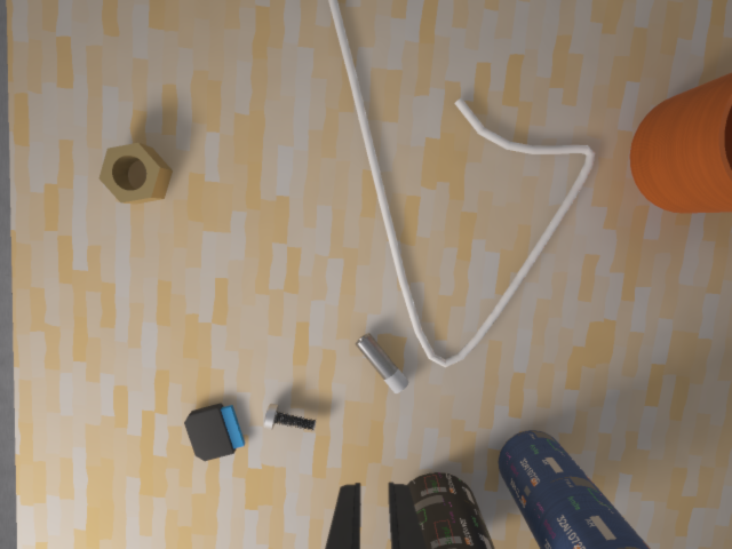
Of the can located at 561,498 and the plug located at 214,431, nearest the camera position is the can.
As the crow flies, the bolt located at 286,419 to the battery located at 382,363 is 87 mm.
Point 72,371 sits 340 mm from the camera.
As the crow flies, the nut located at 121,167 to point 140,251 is 62 mm.
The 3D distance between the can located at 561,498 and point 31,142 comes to 442 mm.
